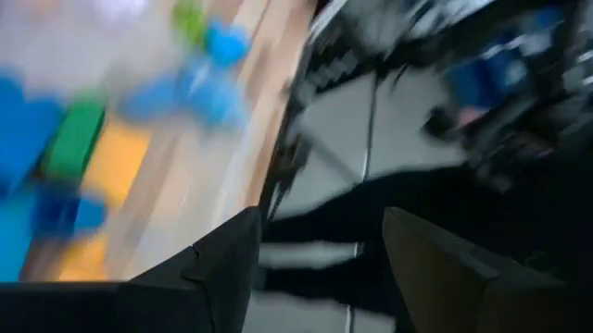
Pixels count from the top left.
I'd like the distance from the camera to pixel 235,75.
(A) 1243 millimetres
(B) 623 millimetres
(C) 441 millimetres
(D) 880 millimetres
(C)
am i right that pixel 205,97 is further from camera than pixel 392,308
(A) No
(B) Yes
(A)
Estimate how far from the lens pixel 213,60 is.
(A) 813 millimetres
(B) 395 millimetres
(B)
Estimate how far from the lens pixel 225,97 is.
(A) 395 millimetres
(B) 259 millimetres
(A)
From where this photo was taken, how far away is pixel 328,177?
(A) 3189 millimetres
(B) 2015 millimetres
(B)
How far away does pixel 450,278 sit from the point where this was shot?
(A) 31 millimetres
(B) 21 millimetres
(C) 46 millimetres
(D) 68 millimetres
(D)
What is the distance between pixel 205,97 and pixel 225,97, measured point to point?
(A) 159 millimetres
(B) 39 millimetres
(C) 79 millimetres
(B)
